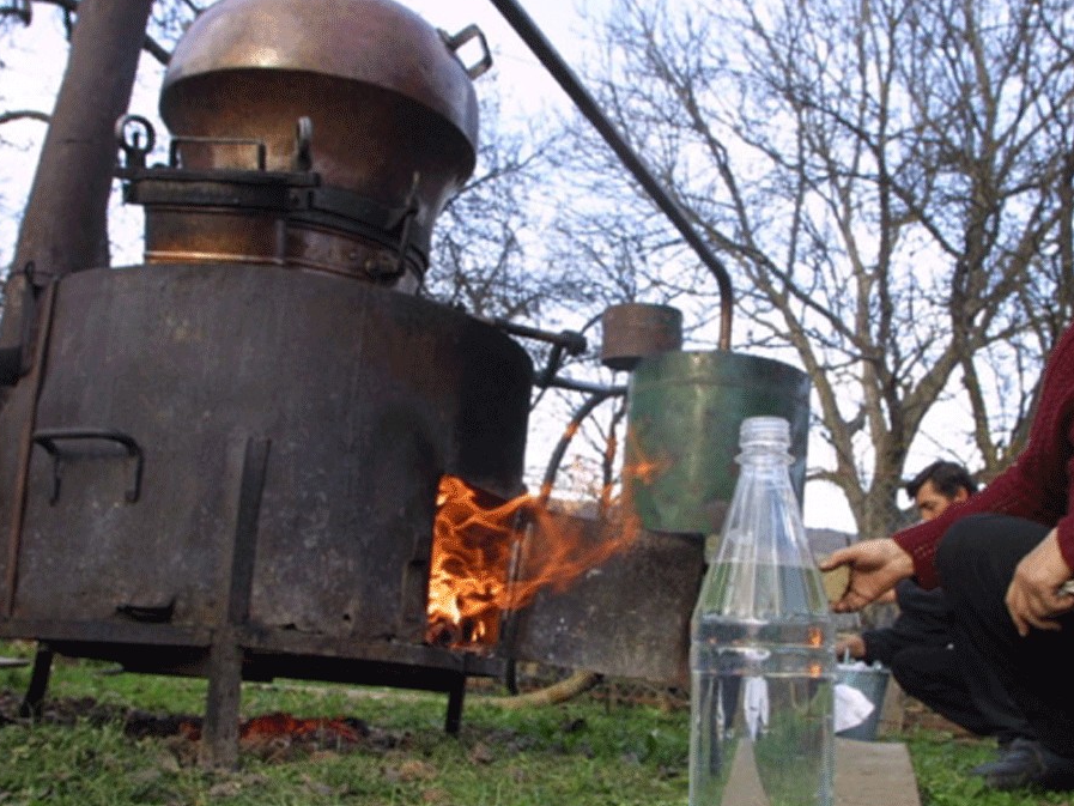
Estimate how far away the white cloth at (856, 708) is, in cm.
513.7
